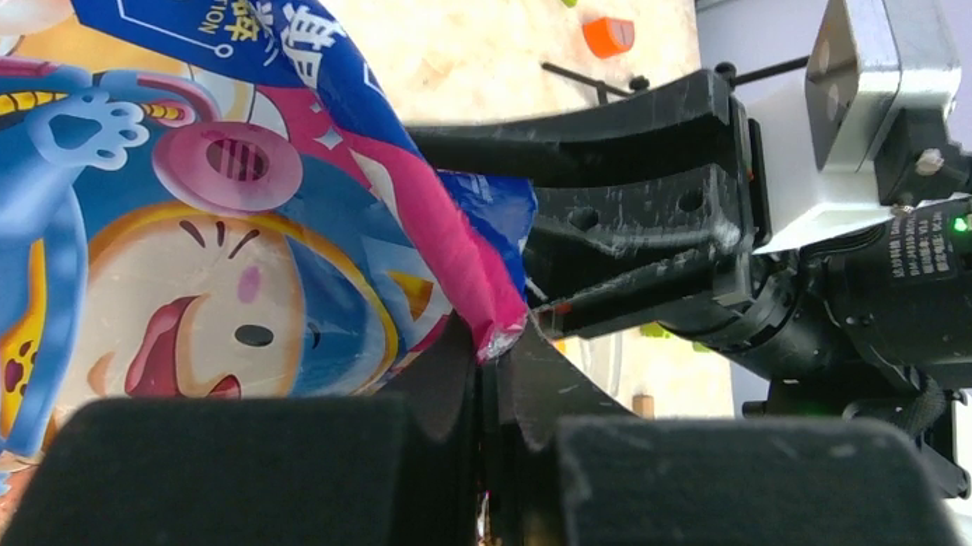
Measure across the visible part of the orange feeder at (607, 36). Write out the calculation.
Real size ≈ 6.1 cm
Edges: (587, 43), (634, 28)
Size in the image = √((634 - 587)² + (43 - 28)²) = 49 px
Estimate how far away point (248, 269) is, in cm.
15.3
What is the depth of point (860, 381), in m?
0.253
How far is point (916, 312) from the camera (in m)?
0.206
